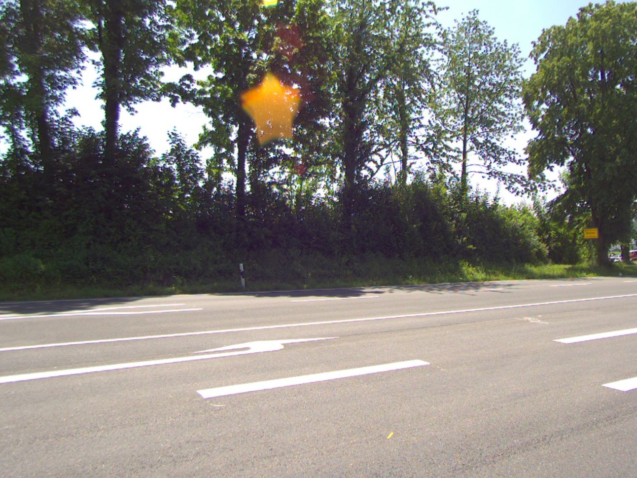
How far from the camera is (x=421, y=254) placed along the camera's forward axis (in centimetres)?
2775

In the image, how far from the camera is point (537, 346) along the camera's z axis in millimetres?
7338

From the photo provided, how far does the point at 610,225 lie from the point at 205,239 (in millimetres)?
29684

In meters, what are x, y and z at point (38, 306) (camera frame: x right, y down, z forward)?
(-6.07, 1.41, 10.33)

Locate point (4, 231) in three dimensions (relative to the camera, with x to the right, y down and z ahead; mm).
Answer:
(-10590, -241, 16090)

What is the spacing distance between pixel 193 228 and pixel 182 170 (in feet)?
7.92

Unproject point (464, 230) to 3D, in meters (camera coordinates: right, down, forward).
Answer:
(8.90, -0.49, 29.94)

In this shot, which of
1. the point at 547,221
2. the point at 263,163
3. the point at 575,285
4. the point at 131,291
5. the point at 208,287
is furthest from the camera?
the point at 547,221

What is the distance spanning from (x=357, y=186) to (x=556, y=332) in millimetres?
18189

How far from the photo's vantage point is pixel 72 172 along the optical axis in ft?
58.9

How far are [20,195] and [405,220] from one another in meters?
18.3

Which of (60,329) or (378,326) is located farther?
(378,326)

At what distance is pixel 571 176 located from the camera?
37.7 m

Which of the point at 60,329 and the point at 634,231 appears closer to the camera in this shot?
the point at 60,329

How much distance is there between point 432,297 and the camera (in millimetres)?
13290

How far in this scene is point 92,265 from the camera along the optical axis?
16.6 m

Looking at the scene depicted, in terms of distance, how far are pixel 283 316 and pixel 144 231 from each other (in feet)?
37.8

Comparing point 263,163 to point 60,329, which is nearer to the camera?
point 60,329

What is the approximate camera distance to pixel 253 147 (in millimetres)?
24085

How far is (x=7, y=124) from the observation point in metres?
18.0

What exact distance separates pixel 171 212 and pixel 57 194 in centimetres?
419

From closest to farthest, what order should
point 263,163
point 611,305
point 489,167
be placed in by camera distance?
point 611,305, point 263,163, point 489,167

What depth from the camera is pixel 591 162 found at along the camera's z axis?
32.4 metres
